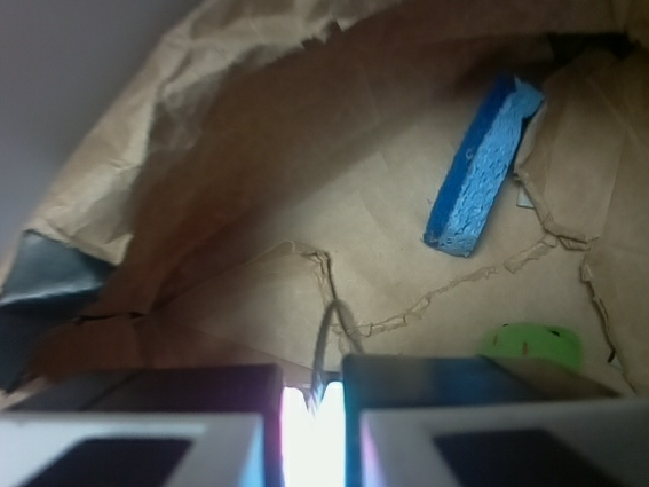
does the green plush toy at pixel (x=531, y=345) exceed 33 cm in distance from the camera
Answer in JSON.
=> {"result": false}
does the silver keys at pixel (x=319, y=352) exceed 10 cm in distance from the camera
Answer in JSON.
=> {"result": true}
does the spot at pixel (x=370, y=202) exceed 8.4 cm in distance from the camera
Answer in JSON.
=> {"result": true}
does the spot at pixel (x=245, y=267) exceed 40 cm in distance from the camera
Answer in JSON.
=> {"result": false}
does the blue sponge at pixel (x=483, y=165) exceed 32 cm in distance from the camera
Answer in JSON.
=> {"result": false}
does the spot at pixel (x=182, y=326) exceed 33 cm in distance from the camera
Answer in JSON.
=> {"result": false}
